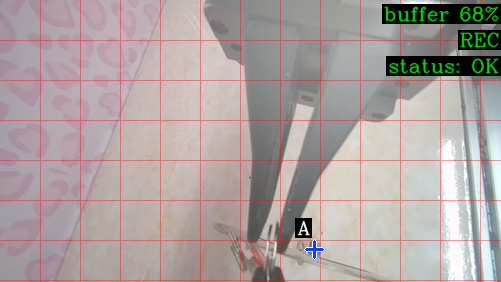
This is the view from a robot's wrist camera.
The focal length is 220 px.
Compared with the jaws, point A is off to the right.
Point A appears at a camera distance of 305 millimetres.
